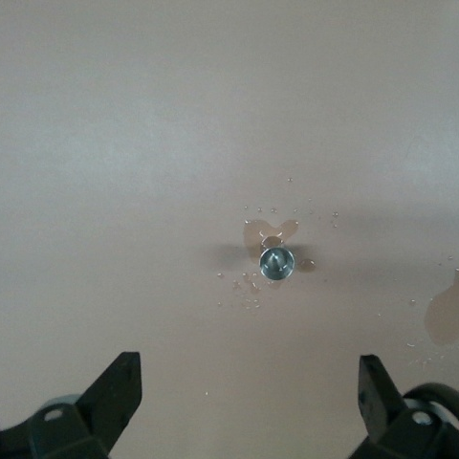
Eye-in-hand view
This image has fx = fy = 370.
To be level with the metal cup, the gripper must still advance 356 millimeters.
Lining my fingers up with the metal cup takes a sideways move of 14 millimeters right.
